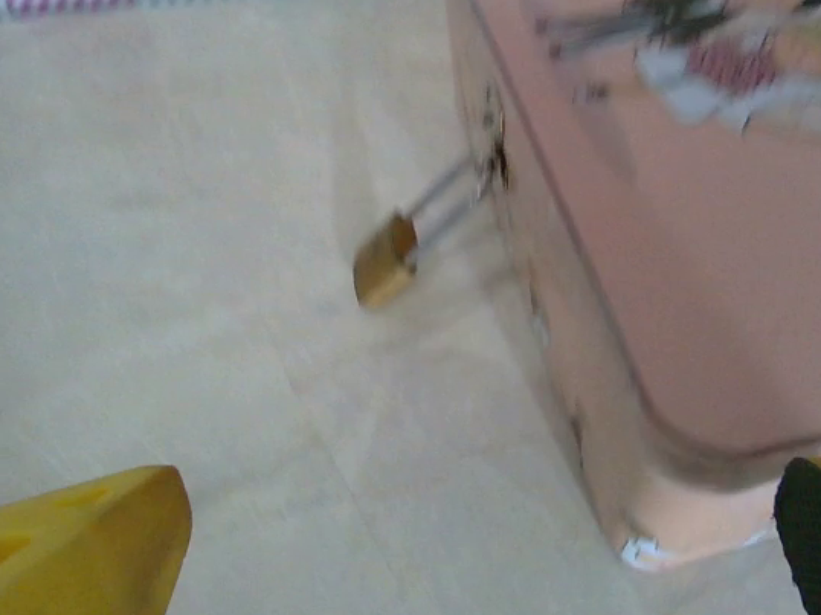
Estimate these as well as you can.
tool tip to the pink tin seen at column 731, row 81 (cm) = 13.9
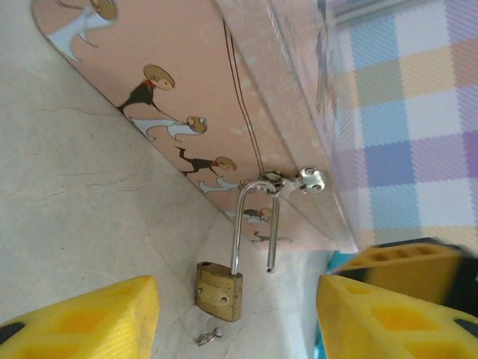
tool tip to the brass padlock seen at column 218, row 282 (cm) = 7.4
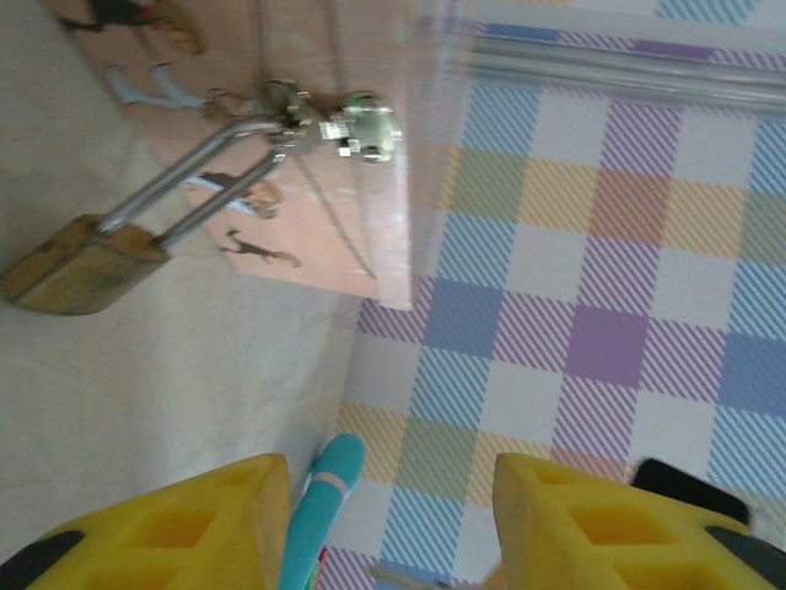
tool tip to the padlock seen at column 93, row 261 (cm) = 8.1
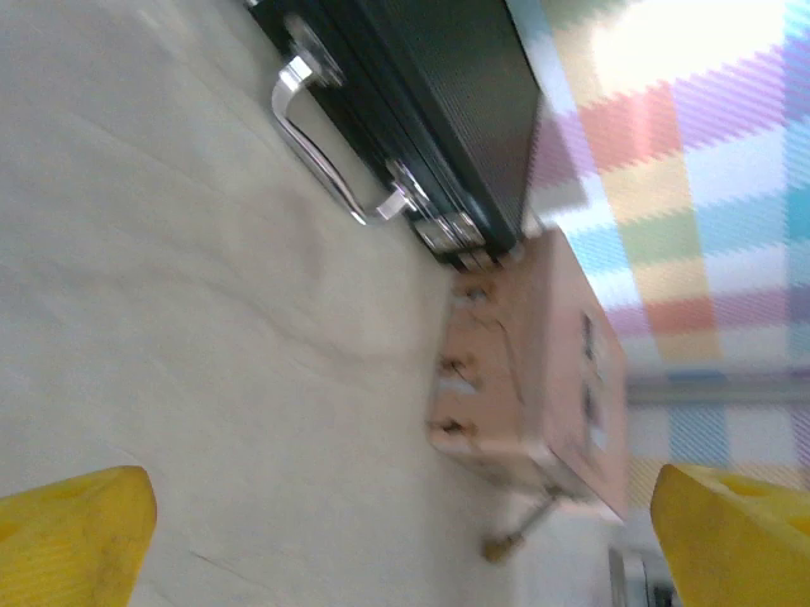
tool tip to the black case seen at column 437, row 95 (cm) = 24.1
